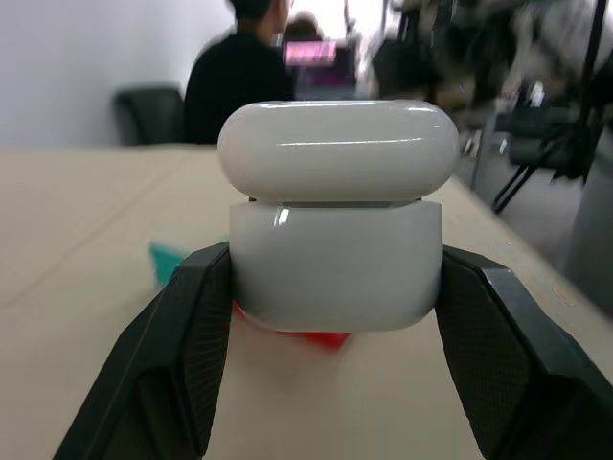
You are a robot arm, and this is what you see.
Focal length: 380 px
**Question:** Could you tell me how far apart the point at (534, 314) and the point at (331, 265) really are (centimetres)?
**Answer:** 3.9 centimetres

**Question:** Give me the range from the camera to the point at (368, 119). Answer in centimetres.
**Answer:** 7.8 centimetres

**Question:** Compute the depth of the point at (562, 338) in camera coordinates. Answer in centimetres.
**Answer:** 6.0 centimetres

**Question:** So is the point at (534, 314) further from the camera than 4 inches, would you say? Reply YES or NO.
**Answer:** NO

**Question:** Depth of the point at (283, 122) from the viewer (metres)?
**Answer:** 0.079 metres

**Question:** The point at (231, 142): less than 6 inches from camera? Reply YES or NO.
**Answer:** YES

